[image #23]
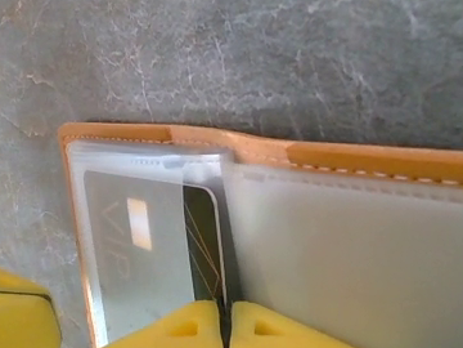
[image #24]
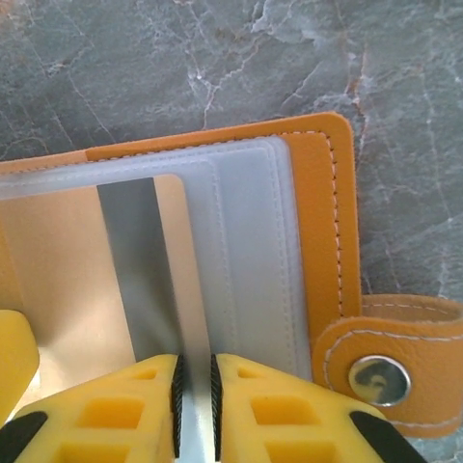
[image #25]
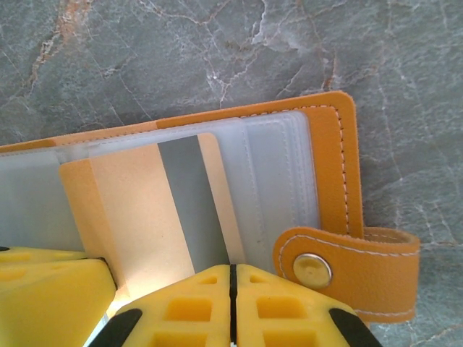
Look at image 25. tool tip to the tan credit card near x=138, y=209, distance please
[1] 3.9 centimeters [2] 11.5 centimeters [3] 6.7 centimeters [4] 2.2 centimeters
[1] 3.9 centimeters
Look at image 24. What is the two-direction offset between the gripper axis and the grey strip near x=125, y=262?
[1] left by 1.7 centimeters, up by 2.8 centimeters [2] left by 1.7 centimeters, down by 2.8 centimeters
[1] left by 1.7 centimeters, up by 2.8 centimeters
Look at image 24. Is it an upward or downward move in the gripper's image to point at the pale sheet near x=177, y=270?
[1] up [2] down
[1] up
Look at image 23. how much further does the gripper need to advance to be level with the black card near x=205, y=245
1.1 centimeters
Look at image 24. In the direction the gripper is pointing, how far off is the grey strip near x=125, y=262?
0.5 centimeters
